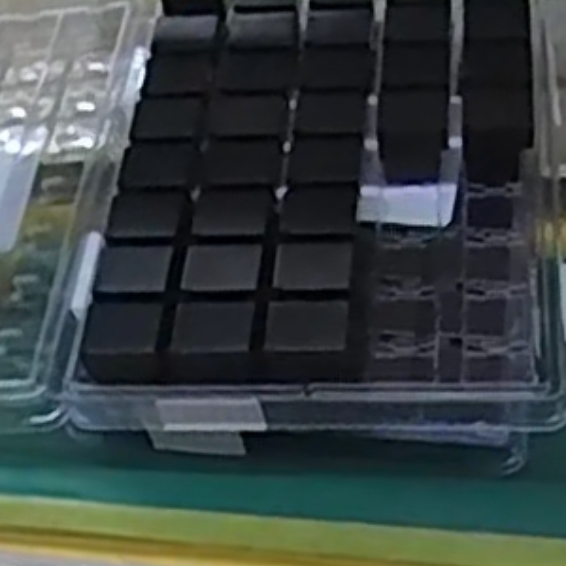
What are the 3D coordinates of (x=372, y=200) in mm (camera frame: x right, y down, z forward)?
(35, -32, 460)

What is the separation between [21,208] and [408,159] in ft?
0.52

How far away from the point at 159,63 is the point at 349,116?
0.08 m

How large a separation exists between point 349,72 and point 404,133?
0.04 meters

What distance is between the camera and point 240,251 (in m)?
0.42

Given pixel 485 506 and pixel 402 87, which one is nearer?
pixel 485 506

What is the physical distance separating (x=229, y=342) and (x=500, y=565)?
0.12 m

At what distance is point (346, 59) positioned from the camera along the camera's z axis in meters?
0.47

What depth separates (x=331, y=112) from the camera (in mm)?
460

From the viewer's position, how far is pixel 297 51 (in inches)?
18.93

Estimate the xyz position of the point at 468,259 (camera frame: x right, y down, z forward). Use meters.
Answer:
(0.070, -0.009, 0.442)

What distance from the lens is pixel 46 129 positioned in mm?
521

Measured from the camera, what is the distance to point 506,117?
0.44m

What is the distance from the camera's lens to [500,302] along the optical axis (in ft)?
1.39

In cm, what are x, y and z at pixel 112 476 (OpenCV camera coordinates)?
(-6.3, 7.2, 44.3)

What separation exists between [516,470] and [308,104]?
0.526ft

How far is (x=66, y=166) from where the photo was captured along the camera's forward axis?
19.45 inches

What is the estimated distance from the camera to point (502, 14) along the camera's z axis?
473 mm

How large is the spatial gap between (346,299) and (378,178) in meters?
0.08

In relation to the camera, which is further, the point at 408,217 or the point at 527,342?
the point at 408,217
